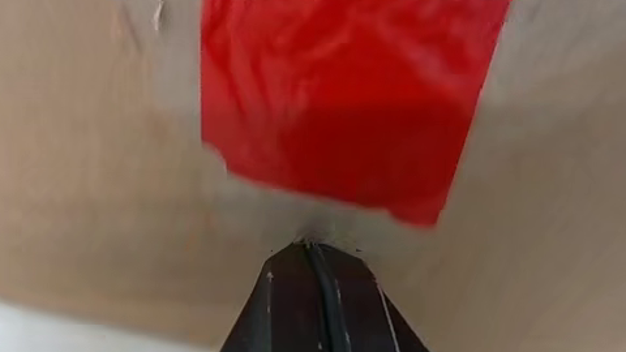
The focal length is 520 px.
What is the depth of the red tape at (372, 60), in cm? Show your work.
Real size ≈ 4.2 cm
Edges: (202, 15), (480, 89)
Size in the image = sqrt((480 - 202)^2 + (89 - 15)^2) = 288 px
Distance from the camera = focal length * real size / size in the image = 520 * 4.2 / 288 = 7.6 cm
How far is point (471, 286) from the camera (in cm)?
9.3
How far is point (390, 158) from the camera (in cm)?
8.0
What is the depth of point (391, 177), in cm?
8.2
